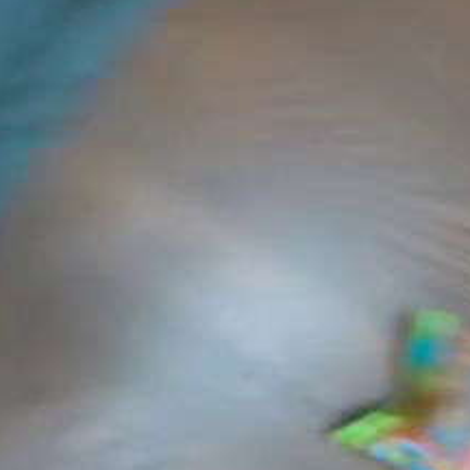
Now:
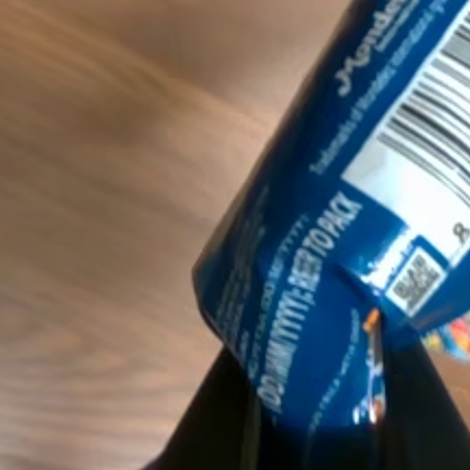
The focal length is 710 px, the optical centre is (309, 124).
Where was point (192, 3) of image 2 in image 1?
[244, 171]
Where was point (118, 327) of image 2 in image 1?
[151, 428]
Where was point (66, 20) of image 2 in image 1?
[149, 171]
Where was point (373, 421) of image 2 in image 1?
on the gripper
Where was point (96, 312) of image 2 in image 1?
[136, 413]
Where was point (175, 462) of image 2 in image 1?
on the gripper
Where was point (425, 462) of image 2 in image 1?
on the gripper
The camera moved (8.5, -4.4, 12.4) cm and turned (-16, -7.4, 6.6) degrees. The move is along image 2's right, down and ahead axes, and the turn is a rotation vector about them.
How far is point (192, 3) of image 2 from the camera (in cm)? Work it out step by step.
Match in image 1: (244, 171)
Lens distortion: small
Without the rotation = (244, 171) rotated by (16, 7.4, -6.6) degrees = (330, -27)
Shift in x = 330 − 192 = 138 px
Pixels from centre = 330 − 309 = 21 px
Depth = (focal length × move right − pixels from centre × move ahead) / shift = (710 × 8.5 − 21 × 12.4) / 138 = (6035 − 260.4) / 138 = 5774.6 / 138 = 41.8 cm
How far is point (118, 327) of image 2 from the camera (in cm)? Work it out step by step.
Match in image 1: (151, 428)
Lens distortion: small
Without the rotation = (151, 428) rotated by (16, 7.4, -6.6) degrees = (275, 220)
Shift in x = 275 − 118 = 157 px
Pixels from centre = 275 − 309 = -34 px
Depth = (focal length × move right − pixels from centre × move ahead) / shift = (710 × 8.5 − (-34) × 12.4) / 157 = (6035 − (-421.6)) / 157 = 6456.6 / 157 = 41.1 cm
